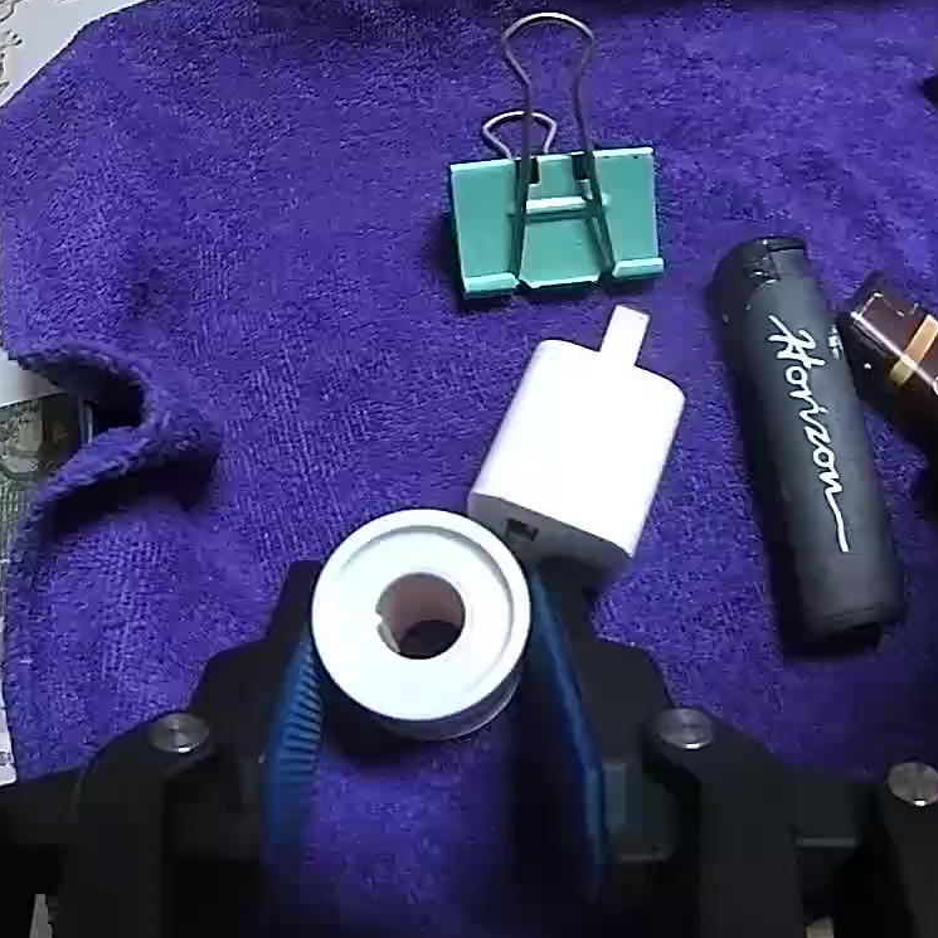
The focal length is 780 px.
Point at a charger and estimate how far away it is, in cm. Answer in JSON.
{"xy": [581, 453], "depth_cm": 11.0}
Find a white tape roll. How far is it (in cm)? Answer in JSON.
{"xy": [419, 623], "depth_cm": 10.9}
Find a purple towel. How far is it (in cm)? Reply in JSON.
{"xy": [316, 120], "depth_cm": 17.3}
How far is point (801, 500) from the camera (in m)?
0.121
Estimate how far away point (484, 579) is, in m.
0.100
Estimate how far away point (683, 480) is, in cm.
13.4
